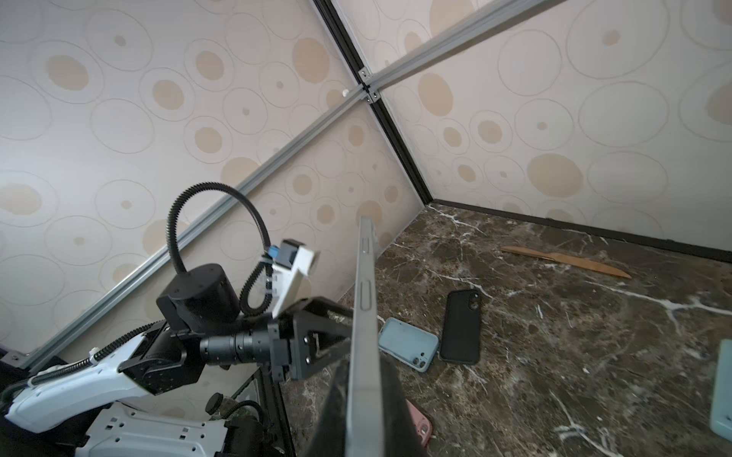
depth of pixel (571, 350): 395 mm
depth reading for pixel (531, 38): 403 mm
depth order pixel (463, 281) vs pixel (479, 222) - farther: pixel (479, 222)
